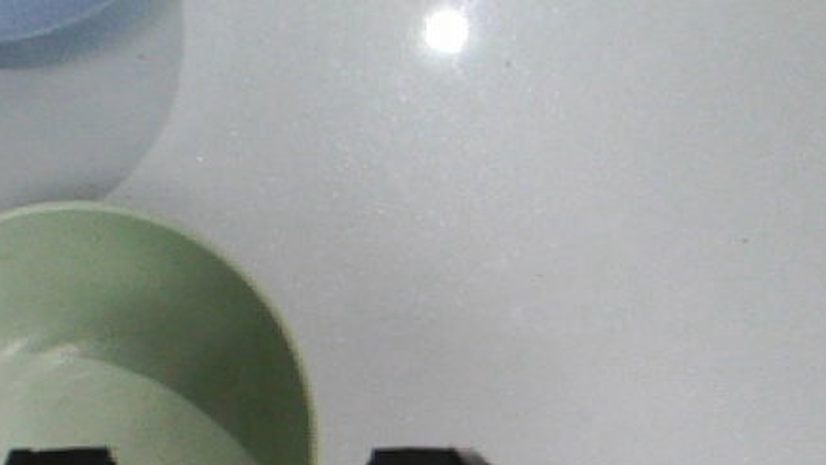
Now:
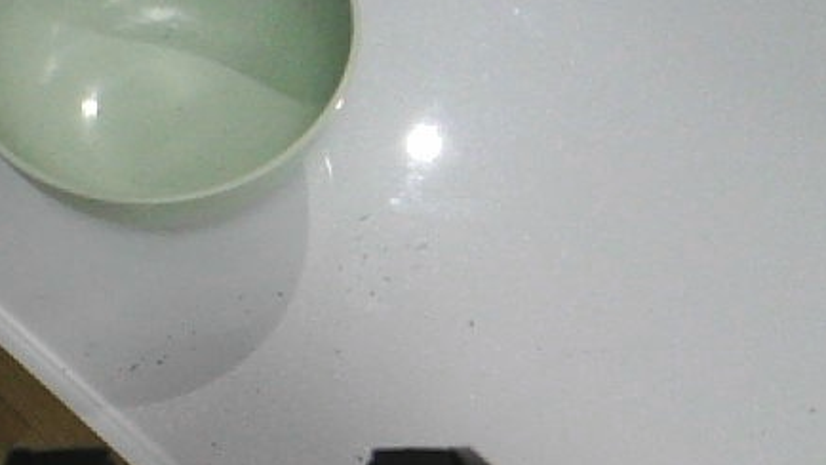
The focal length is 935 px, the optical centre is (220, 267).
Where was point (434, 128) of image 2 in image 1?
hidden
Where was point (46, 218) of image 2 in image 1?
out of view
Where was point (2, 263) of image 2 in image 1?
out of view
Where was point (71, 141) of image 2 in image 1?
out of view
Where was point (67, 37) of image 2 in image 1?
out of view
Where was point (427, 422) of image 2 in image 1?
out of view
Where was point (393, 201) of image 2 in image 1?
out of view
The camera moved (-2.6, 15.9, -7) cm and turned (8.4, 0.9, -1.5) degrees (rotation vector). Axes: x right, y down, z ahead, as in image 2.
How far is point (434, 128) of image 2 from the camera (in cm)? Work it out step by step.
In image 1: hidden, so can't triangulate
Depth: about 35.6 cm
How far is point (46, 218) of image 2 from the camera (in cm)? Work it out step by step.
In image 1: out of view, so can't triangulate
Depth: about 34.4 cm
